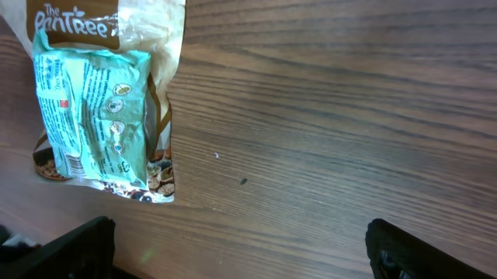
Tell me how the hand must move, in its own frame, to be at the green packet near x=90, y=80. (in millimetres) 104 millimetres left, 37 millimetres up and 94 millimetres forward, relative to the hand.
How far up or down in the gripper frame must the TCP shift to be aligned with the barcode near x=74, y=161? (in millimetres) The gripper's vertical error to the barcode near x=74, y=161, expressed in its own frame, is 29 millimetres down.
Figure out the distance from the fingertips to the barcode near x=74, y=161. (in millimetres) That's about 174 millimetres.
